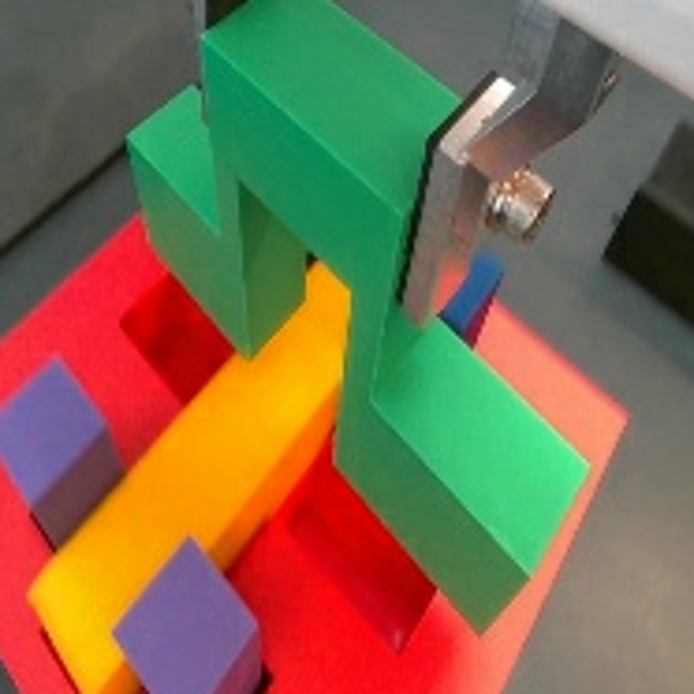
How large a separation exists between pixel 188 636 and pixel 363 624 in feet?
0.263

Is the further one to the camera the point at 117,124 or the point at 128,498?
the point at 117,124

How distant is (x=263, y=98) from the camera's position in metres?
0.132

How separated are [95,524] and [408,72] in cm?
15.4

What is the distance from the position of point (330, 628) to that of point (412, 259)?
135mm

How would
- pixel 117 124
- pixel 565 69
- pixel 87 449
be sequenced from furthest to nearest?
1. pixel 117 124
2. pixel 87 449
3. pixel 565 69

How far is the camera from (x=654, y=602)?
11.75 inches

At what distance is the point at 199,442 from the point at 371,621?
10.8 cm

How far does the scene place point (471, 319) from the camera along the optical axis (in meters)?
0.223

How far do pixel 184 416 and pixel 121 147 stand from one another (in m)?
0.229

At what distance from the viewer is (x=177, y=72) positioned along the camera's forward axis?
0.400 meters

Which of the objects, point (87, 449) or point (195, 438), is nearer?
point (87, 449)

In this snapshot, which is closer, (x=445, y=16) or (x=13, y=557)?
(x=13, y=557)

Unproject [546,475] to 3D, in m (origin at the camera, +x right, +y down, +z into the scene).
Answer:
(0.052, 0.025, 0.162)

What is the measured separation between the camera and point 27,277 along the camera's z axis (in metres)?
0.335

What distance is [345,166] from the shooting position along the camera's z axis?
0.405 ft

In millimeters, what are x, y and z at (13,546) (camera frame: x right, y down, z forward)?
(-130, 59, 218)

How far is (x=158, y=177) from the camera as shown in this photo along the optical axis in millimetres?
200

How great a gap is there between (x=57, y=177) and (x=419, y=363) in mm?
286

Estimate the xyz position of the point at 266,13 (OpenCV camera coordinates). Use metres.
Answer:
(-0.020, -0.064, 0.144)

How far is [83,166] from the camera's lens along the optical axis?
363 millimetres

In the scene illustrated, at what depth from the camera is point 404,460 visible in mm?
167

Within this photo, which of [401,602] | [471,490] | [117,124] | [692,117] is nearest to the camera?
[471,490]
